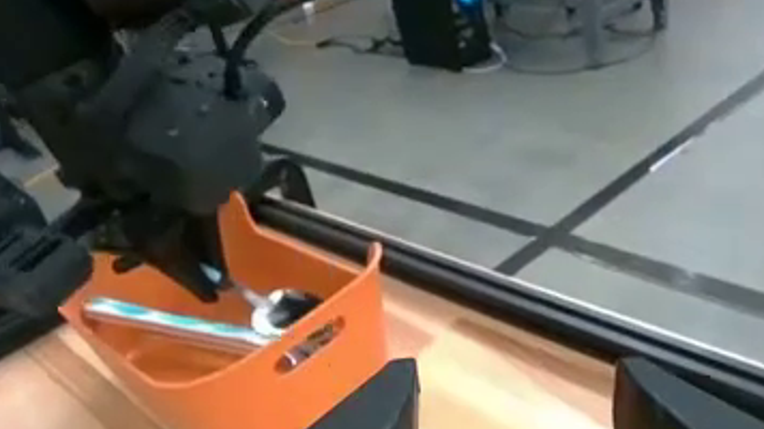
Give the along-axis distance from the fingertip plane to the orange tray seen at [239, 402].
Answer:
About 0.204 meters along the axis.
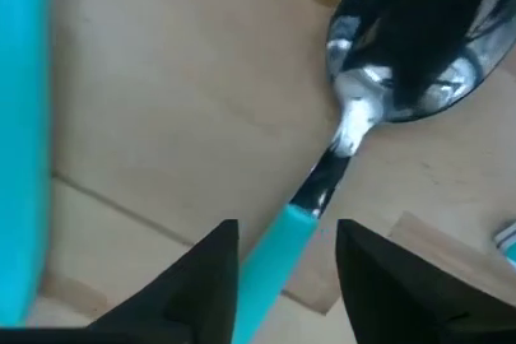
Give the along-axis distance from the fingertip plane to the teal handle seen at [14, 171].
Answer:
About 0.006 meters along the axis.
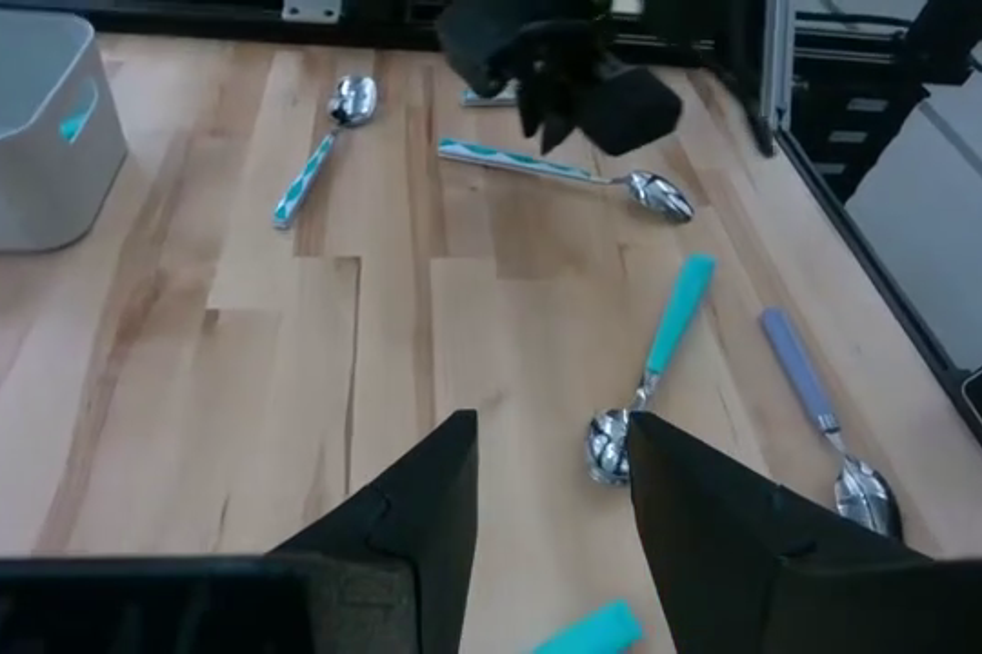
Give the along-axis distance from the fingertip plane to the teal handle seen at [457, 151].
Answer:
About 0.379 meters along the axis.
